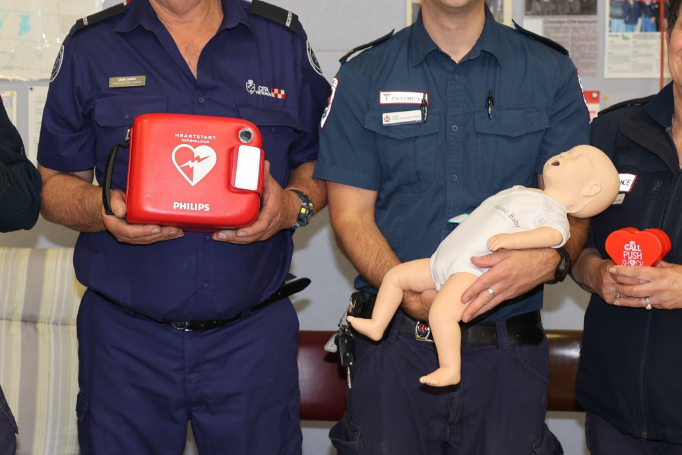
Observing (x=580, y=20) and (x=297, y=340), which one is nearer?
(x=297, y=340)

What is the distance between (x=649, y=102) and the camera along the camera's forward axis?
85.0 inches

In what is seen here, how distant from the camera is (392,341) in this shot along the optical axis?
2075 millimetres

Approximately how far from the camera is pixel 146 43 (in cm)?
219

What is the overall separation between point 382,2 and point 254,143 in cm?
176

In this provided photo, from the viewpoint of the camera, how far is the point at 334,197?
2.15 meters

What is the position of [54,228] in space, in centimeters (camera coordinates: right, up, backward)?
(-120, 0, -360)

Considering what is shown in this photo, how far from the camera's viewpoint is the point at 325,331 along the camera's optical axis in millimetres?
3385

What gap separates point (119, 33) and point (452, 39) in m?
0.85

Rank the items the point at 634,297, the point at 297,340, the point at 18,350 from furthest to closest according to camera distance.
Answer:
the point at 18,350 → the point at 297,340 → the point at 634,297

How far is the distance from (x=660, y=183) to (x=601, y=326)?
373 millimetres

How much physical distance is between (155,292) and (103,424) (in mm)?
356

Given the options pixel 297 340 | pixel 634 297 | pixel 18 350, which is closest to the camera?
pixel 634 297

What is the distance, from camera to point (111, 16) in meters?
2.22

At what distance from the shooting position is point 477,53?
209 centimetres

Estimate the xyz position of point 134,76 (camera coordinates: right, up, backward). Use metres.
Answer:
(-0.52, 0.38, -2.16)

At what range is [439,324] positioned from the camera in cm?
182

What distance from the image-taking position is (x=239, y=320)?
85.6 inches

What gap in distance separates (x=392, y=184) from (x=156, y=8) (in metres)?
0.76

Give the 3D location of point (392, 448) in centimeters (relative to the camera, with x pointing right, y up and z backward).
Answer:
(12, -51, -207)

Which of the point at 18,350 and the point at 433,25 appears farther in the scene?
the point at 18,350

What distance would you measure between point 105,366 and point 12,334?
1195 mm

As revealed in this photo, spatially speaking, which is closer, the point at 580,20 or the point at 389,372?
the point at 389,372
